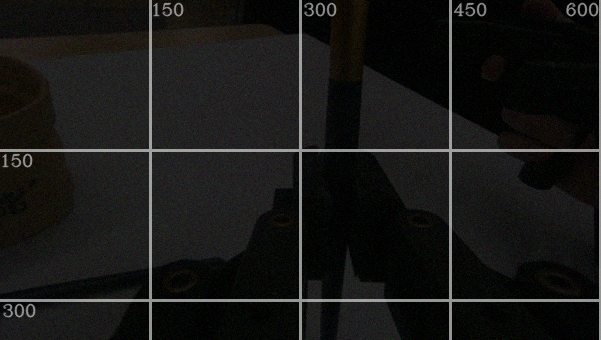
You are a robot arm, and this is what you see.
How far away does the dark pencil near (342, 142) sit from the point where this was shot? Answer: around 2.7 inches
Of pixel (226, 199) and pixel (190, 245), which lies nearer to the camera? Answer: pixel (190, 245)
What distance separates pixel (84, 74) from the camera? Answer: around 11.7 inches
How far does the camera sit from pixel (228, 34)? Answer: around 20.6 inches
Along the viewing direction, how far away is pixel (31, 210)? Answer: around 6.1 inches
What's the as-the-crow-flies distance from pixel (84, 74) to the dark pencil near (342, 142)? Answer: around 12.9 inches
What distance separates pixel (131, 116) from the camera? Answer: around 10.5 inches
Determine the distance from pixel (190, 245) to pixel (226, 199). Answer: around 1.8 inches
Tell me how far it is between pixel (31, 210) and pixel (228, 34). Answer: around 17.6 inches
